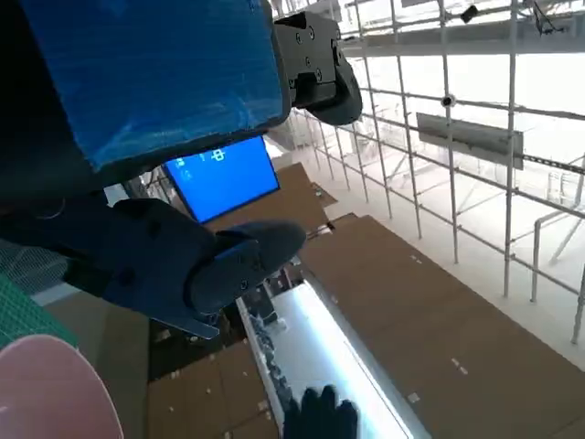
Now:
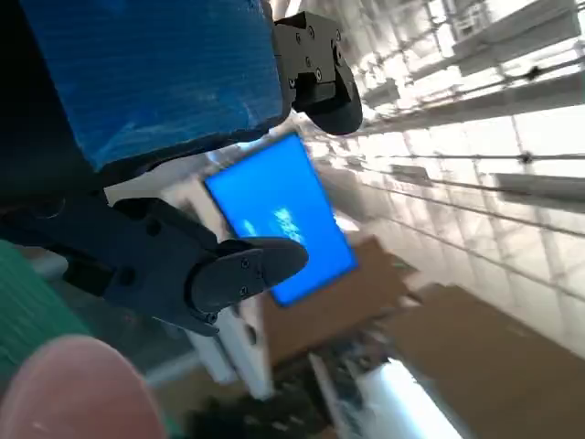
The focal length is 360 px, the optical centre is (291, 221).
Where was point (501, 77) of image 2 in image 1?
[440, 13]
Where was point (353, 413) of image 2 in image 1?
[265, 327]
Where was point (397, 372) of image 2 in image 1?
[307, 293]
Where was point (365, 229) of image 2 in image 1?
[291, 156]
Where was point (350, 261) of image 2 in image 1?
[275, 186]
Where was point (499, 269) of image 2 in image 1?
[410, 205]
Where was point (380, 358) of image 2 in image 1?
[295, 281]
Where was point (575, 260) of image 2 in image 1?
[473, 201]
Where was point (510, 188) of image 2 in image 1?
[429, 129]
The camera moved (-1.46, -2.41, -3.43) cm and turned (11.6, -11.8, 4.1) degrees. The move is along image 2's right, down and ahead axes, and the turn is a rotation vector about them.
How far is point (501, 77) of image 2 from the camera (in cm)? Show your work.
Same point in image 1: (440, 13)
Lens distortion: small
With the camera's turn undone = (440, 13) rotated by (-11.6, 11.8, -4.1) degrees = (502, 73)
Parallax in y = 73 − 77 = -4 px, too small to triangulate
Depth ≈ 282.2 cm
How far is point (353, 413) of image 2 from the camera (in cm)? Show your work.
Same point in image 1: (265, 327)
Lens distortion: small
With the camera's turn undone = (265, 327) rotated by (-11.6, 11.8, -4.1) degrees = (352, 413)
Parallax in x = 352 − 353 = -1 px, too small to triangulate
Depth ≈ 270.2 cm
